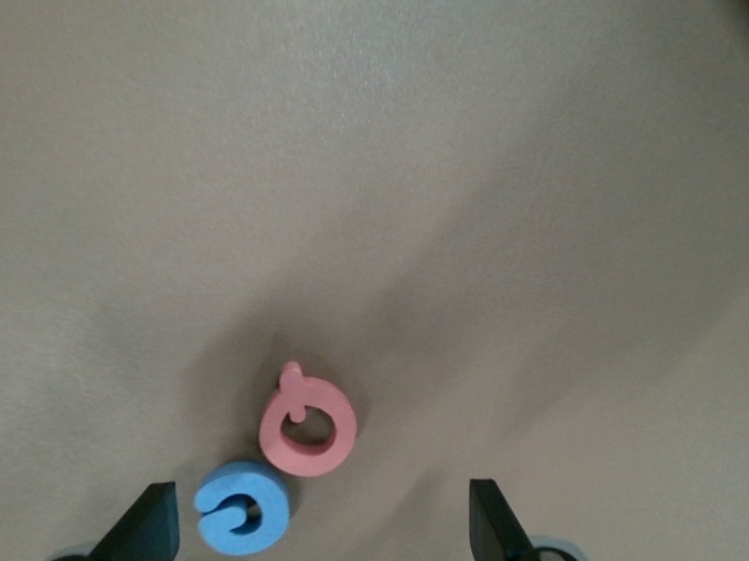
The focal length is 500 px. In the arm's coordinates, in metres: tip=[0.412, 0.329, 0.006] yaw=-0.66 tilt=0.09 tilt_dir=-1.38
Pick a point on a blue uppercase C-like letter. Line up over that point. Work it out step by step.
Blue uppercase C-like letter: at (238, 486)
Spot straight below the gripper: (323, 478)
Offset right in the image ~ -0.029 m
Offset up in the image ~ -0.001 m
Image right, in the arm's axes = (cos(yaw), sin(yaw)) = (cos(-0.66), sin(-0.66)) = (0.790, -0.613)
Image up, in the arm's axes = (-sin(yaw), cos(yaw)) = (0.613, 0.790)
Move = offset right * image right + offset up * image up = -0.029 * (0.790, -0.613) + (-0.001) * (0.613, 0.790) = (-0.024, 0.017) m
New position = tip + move = (0.412, 0.329) + (-0.024, 0.017) = (0.388, 0.346) m
Length of the move = sqrt((-0.024)**2 + 0.017**2) = 0.029 m
Lined up already (within 0.02 m)? 0.029 >= 0.02, so no
